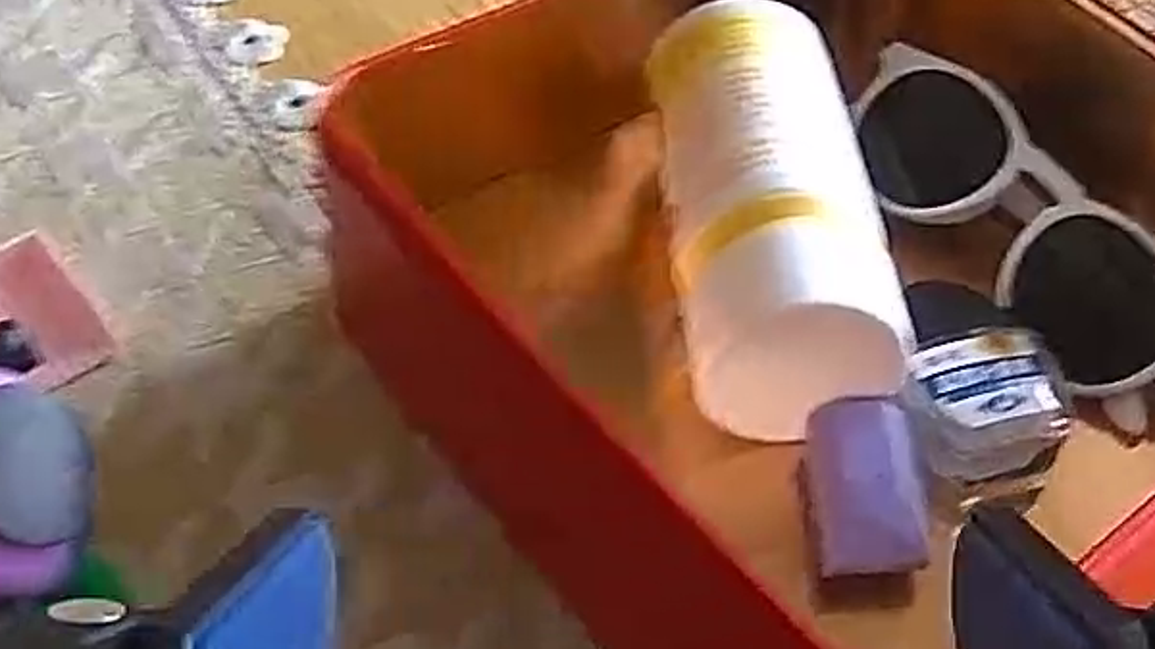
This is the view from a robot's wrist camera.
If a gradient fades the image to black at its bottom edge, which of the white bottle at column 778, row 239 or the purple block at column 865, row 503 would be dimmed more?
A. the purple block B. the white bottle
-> A
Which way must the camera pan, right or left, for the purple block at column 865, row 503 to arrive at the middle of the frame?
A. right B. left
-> A
